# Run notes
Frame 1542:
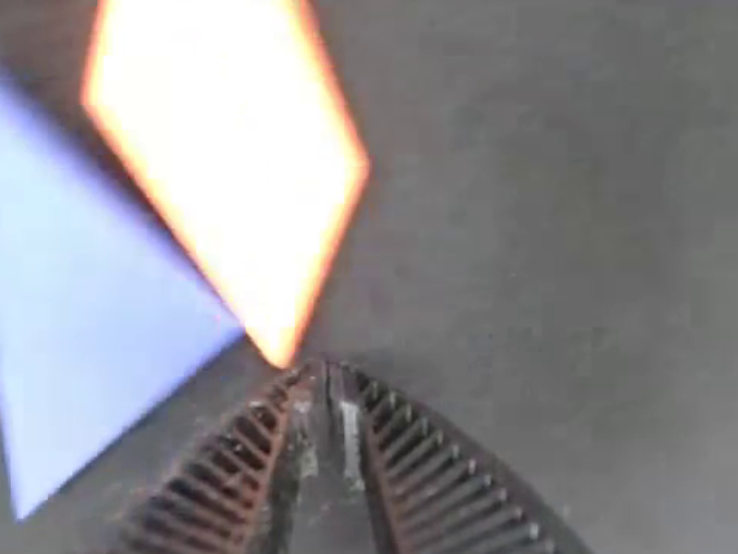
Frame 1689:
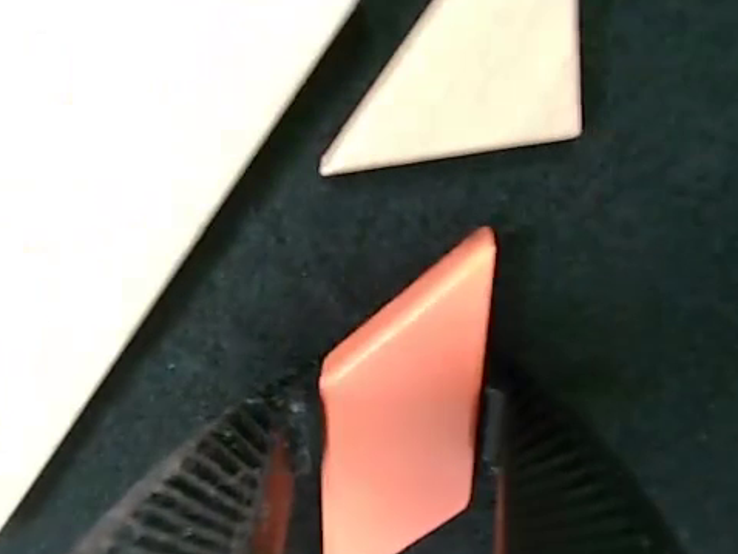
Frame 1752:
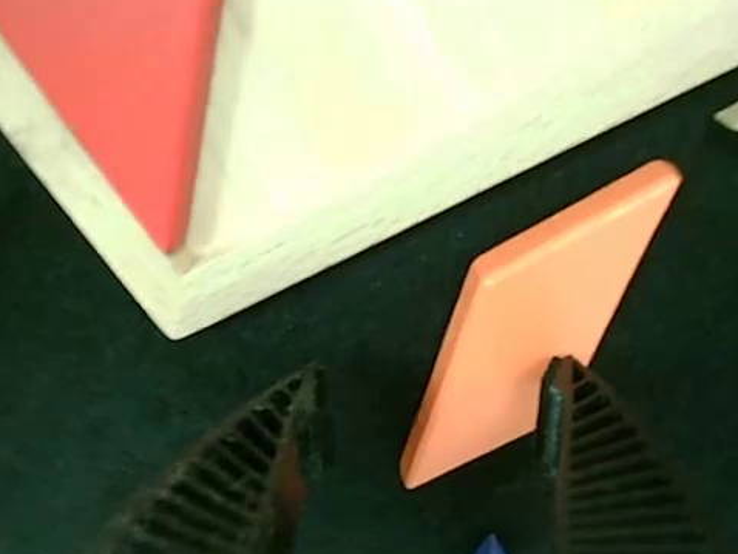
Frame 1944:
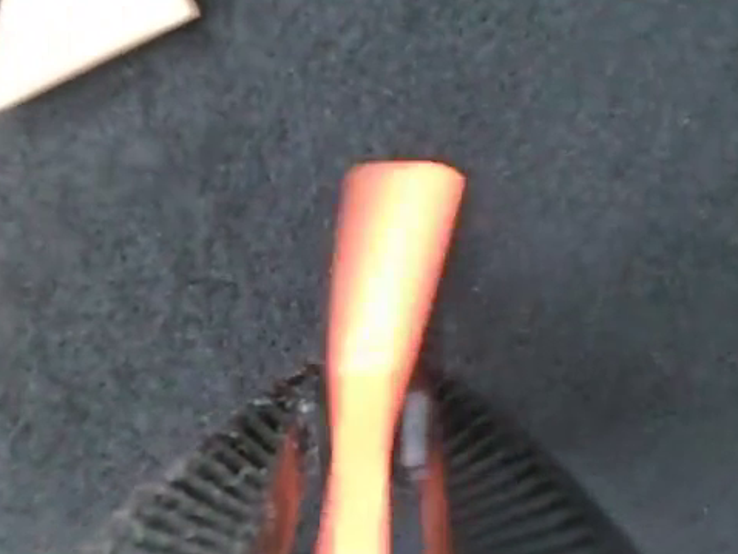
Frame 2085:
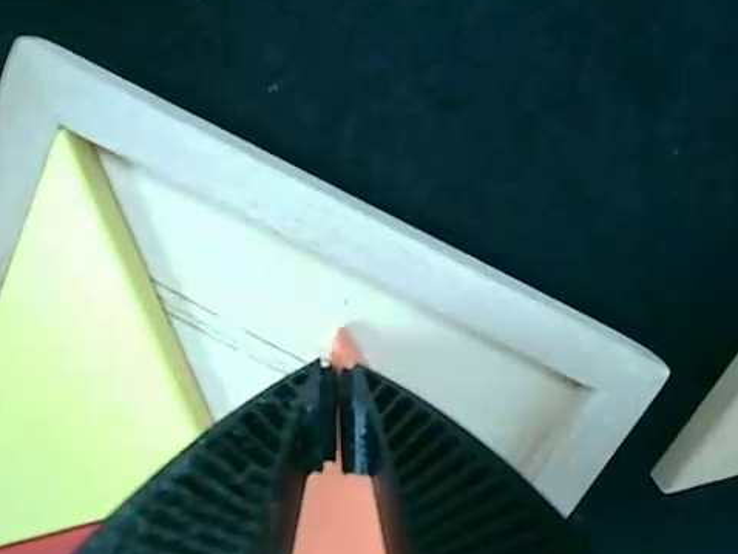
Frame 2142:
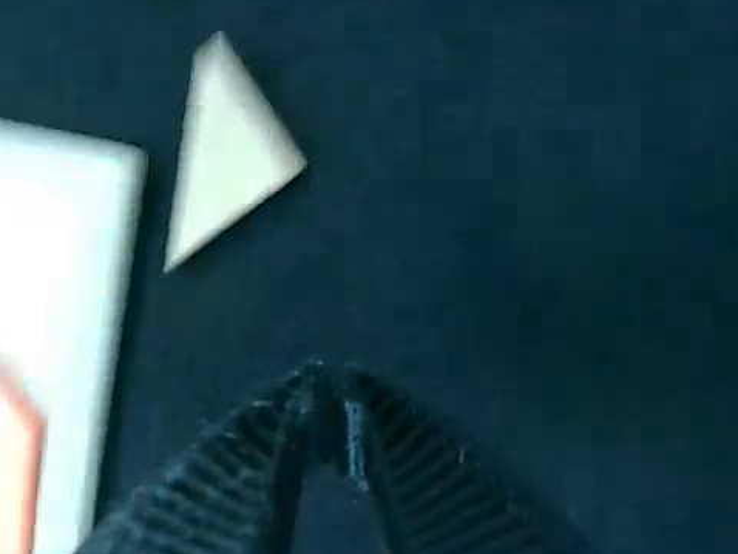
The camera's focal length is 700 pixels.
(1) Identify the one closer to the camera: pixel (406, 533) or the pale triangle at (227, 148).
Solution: Pixel (406, 533)
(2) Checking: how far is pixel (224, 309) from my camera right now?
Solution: 0.168 meters
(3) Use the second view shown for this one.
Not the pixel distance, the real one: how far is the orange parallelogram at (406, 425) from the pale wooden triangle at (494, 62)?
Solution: 0.059 meters
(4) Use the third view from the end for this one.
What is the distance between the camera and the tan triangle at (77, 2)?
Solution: 0.104 meters
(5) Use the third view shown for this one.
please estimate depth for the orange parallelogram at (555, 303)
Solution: 0.129 meters
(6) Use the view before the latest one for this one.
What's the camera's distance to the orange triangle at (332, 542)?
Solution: 0.137 meters
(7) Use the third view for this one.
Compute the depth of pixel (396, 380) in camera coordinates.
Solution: 0.140 meters
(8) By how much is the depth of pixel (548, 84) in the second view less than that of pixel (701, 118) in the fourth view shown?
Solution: 0.024 meters
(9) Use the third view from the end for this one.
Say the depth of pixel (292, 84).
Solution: 0.112 meters
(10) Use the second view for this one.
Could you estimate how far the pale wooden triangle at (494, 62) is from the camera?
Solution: 0.091 meters
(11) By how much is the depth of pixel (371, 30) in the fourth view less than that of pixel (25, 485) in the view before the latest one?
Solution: 0.021 meters
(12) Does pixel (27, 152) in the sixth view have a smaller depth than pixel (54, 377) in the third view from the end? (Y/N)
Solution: N
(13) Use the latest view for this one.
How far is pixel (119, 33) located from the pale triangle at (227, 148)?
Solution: 0.036 meters
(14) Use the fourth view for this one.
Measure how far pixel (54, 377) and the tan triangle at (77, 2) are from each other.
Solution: 0.064 meters
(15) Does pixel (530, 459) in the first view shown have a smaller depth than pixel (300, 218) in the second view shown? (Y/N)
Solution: N
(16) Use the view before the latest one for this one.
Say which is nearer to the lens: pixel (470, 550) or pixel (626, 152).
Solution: Pixel (470, 550)
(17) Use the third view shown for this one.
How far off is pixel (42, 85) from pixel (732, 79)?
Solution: 0.109 meters
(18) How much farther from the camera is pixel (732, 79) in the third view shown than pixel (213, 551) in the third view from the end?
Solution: 0.026 meters
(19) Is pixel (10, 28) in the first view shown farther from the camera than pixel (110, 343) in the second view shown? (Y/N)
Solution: N
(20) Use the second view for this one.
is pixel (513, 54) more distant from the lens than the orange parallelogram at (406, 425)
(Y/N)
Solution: N
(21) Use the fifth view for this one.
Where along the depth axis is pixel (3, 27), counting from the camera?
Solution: 0.115 meters
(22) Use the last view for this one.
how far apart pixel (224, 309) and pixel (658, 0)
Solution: 0.125 meters
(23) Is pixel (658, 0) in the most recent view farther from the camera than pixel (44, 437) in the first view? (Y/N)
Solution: Y
